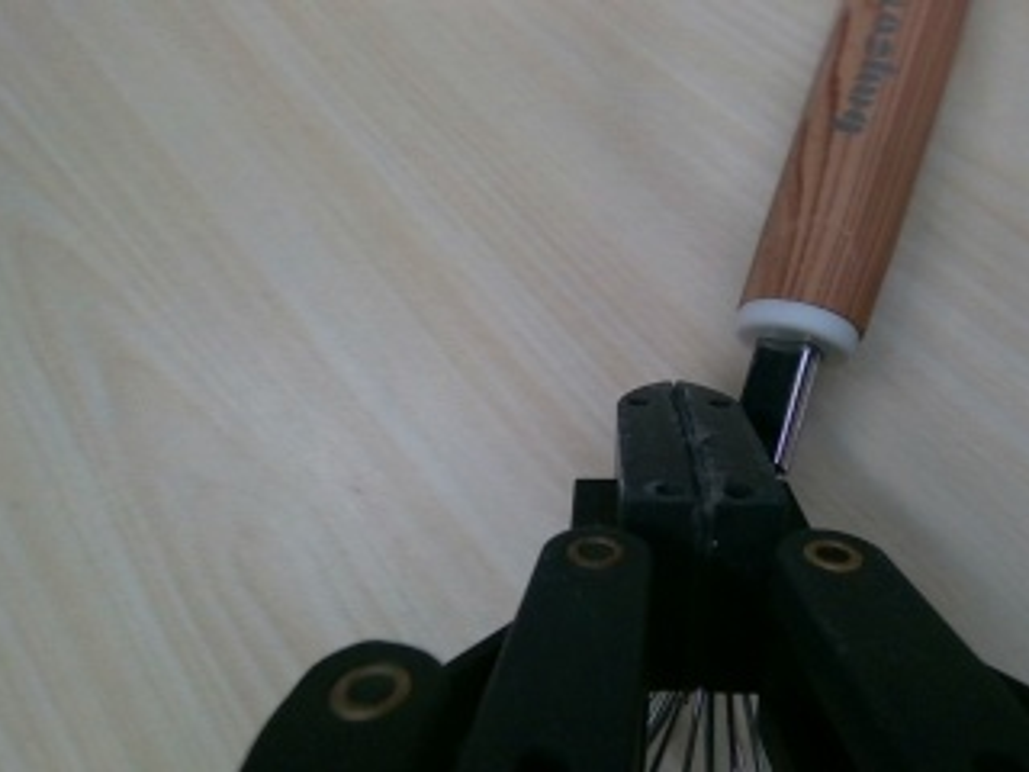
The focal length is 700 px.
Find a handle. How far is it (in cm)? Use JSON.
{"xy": [828, 236], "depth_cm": 11.3}
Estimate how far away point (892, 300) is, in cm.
12.8
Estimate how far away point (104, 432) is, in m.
0.146
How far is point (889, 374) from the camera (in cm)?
12.6
